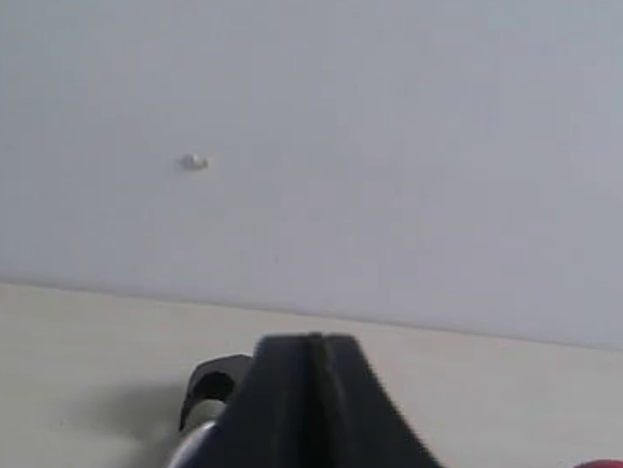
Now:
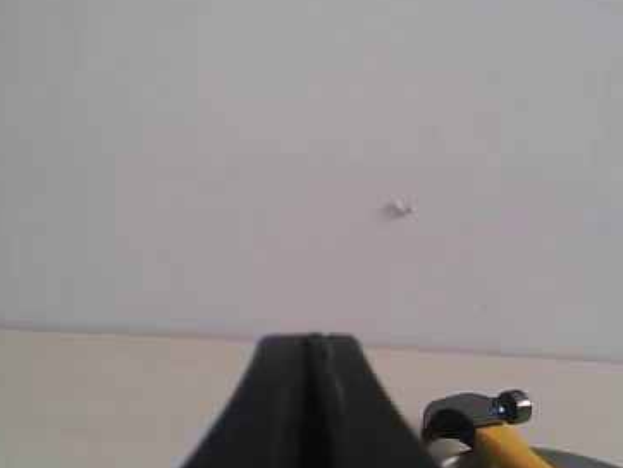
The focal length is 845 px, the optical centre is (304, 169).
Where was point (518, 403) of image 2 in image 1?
hidden
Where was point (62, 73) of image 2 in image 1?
out of view
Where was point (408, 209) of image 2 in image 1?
[205, 162]
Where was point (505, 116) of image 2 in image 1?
[309, 81]
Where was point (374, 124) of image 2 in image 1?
[176, 73]
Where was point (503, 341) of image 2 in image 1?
[281, 297]
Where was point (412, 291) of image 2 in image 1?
[198, 244]
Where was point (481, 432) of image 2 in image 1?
hidden
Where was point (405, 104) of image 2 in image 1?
[211, 56]
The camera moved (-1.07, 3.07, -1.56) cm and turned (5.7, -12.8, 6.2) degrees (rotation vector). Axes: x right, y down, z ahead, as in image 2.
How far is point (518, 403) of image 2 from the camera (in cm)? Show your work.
Same point in image 1: hidden, so can't triangulate
Depth ~ 59.7 cm
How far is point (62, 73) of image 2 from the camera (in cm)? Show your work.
Same point in image 1: out of view, so can't triangulate
Depth ~ 65.3 cm
